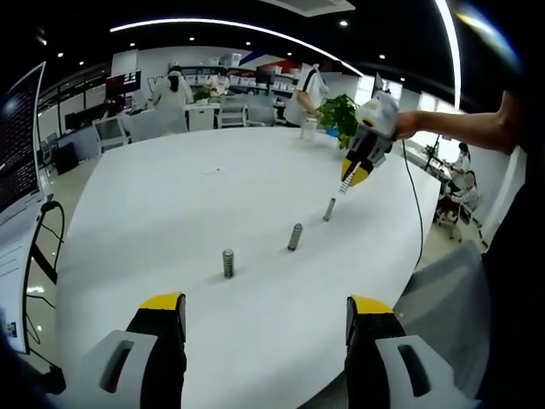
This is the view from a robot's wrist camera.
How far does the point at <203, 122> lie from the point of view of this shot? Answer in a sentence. Seen from the camera, the point at <203, 122> lies at a depth of 258.5 cm.
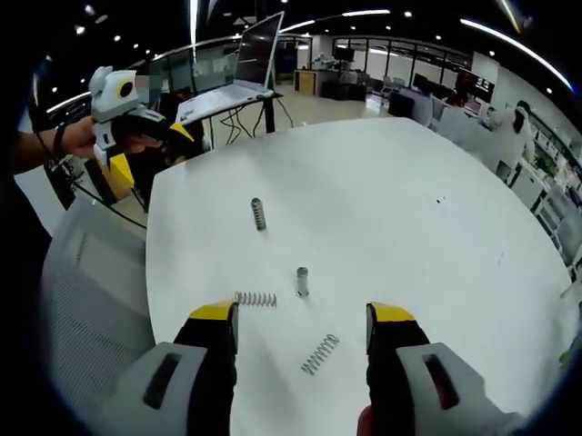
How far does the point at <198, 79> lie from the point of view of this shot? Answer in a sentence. Seen from the camera, the point at <198, 79> lies at a depth of 397.0 cm.
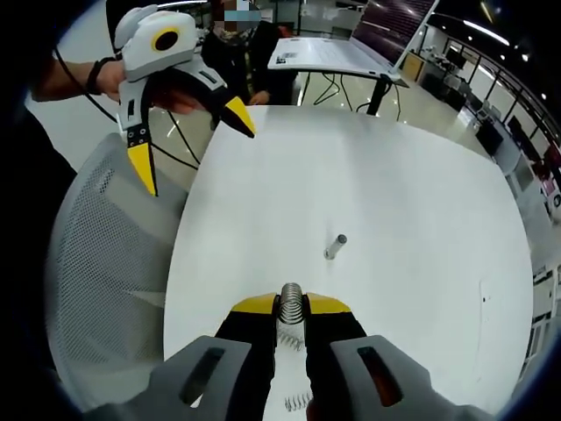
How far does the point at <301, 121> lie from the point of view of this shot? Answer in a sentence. Seen from the camera, the point at <301, 121> lies at a depth of 37.4 cm.
